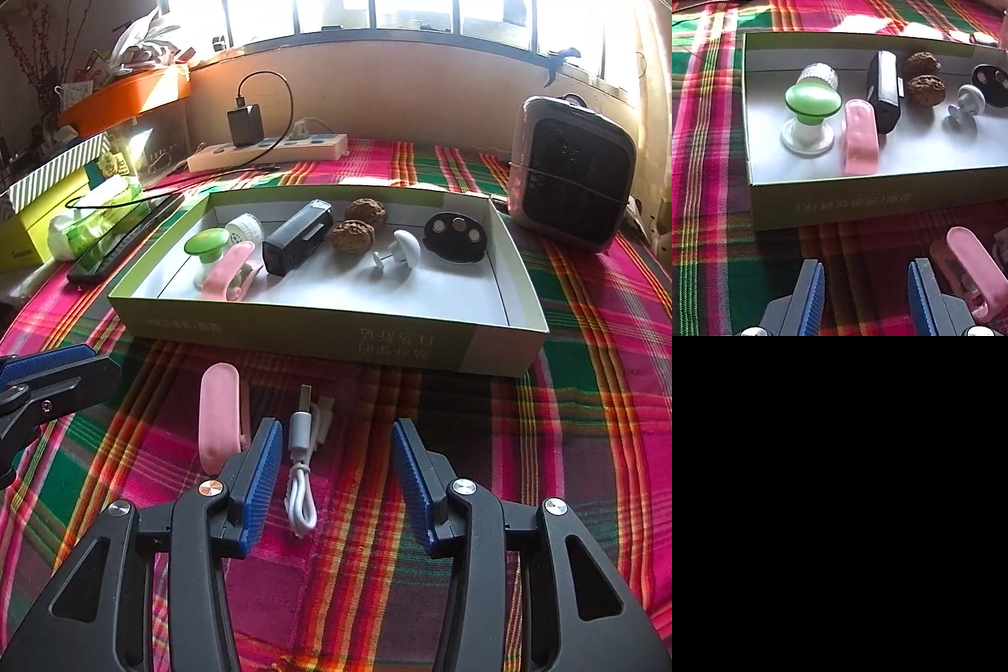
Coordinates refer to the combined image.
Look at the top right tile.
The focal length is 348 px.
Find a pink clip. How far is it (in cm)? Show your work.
Location: (860, 136)
Opposite edges: (843, 137), (877, 137)
Span in the image = 877 - 843 = 34 px
Real span ~ 2.0 cm
Depth = focal length * real span / span in the image = 348 * 2.0 / 34 = 20.5 cm
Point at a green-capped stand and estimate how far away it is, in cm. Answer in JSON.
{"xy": [810, 102], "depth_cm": 18.8}
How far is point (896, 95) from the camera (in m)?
0.221
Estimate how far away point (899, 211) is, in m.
0.187
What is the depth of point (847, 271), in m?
0.164
